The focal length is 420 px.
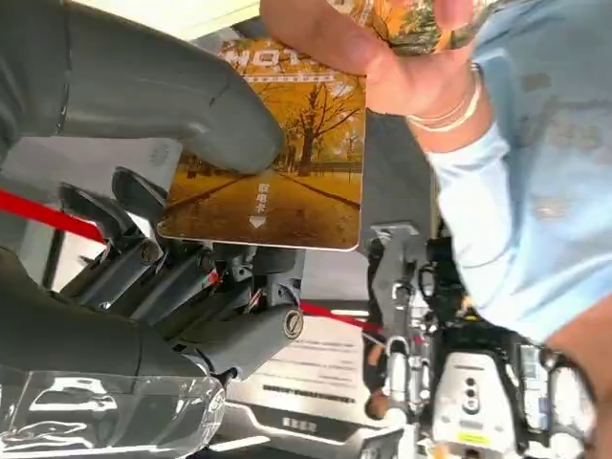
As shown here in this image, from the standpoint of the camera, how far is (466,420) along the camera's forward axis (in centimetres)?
159.3

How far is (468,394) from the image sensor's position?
1.623 metres

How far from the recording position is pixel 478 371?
1639 mm

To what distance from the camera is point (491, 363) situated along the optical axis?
163.5 cm

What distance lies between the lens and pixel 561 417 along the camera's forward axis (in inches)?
60.62

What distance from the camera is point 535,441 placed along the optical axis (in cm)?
157.4

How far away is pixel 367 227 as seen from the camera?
12.053 feet

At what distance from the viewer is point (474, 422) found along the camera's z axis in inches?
62.25
